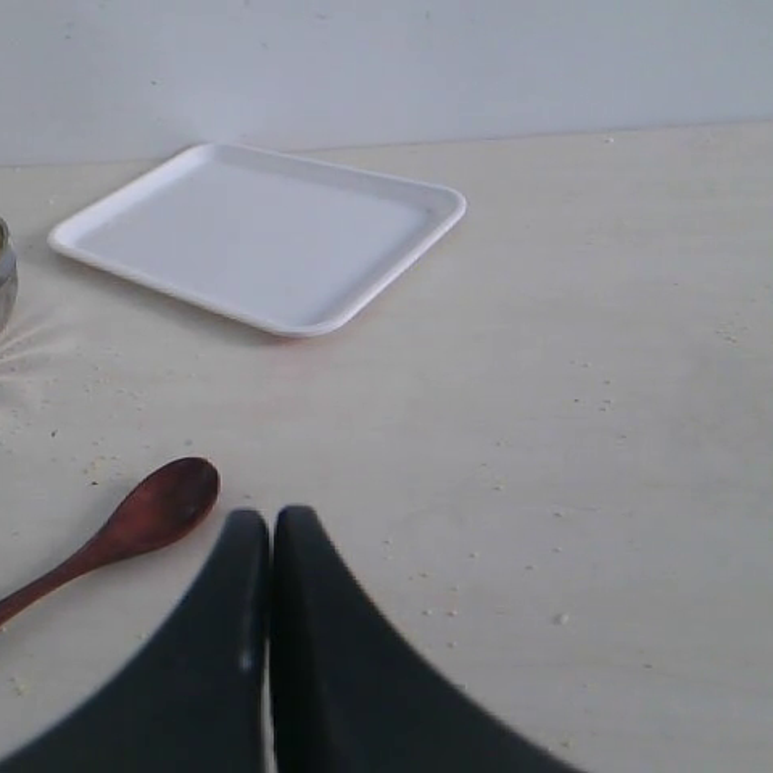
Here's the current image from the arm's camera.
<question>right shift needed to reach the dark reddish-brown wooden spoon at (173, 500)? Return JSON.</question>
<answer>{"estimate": false}</answer>
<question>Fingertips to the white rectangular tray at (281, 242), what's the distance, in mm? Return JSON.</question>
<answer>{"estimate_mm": 444}</answer>
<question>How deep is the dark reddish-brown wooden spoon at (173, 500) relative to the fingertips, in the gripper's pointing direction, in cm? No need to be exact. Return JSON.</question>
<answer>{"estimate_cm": 22}</answer>
